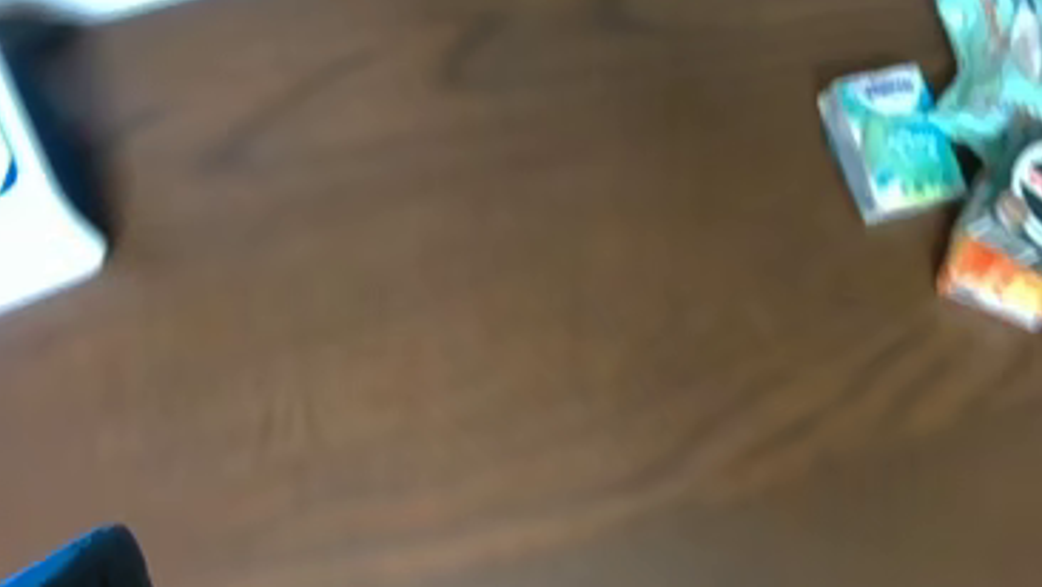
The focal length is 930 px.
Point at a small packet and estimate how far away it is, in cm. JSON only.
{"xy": [892, 152], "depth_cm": 47.3}
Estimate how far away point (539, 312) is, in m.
0.480
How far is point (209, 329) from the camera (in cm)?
47.7
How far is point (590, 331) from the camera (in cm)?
47.7
